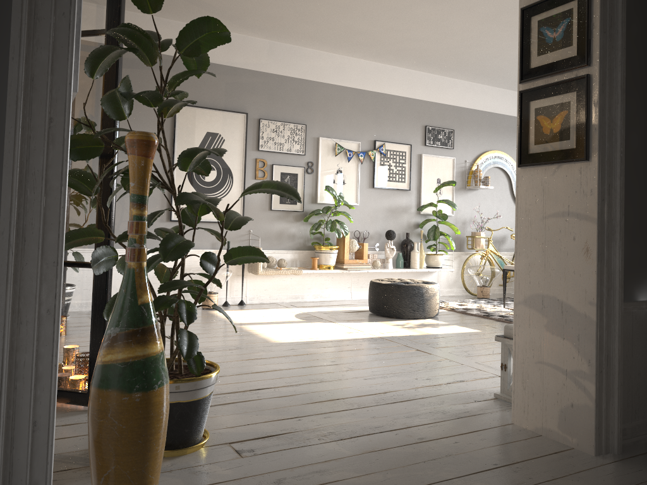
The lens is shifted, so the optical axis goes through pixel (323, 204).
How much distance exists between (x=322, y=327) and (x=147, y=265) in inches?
112

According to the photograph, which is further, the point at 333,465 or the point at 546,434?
the point at 546,434

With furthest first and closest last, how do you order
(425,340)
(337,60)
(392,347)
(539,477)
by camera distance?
(337,60)
(425,340)
(392,347)
(539,477)

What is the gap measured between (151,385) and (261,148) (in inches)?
195

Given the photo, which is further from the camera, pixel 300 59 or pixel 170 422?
pixel 300 59

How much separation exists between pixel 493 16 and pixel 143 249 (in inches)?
193

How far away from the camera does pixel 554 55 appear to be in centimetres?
245

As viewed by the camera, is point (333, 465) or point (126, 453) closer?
point (126, 453)

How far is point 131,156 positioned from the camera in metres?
1.56

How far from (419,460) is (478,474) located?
8.7 inches

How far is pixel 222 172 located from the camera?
6.08 m

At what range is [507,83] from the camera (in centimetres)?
794

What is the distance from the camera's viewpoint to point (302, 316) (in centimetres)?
543

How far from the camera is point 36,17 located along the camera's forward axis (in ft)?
4.17

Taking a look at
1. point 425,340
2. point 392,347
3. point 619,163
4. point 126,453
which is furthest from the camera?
point 425,340

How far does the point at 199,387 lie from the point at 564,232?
5.31 feet

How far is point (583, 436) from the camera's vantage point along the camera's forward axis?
2254 millimetres

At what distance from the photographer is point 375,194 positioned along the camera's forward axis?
7085mm

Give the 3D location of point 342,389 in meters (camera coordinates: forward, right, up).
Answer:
(3.02, 0.10, -1.00)

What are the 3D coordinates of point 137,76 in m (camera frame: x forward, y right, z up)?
(5.69, -1.89, 1.31)

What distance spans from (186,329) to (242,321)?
9.83 ft

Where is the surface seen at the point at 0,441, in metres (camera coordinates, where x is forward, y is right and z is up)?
(1.20, -0.69, -0.51)

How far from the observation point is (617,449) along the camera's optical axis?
7.33ft
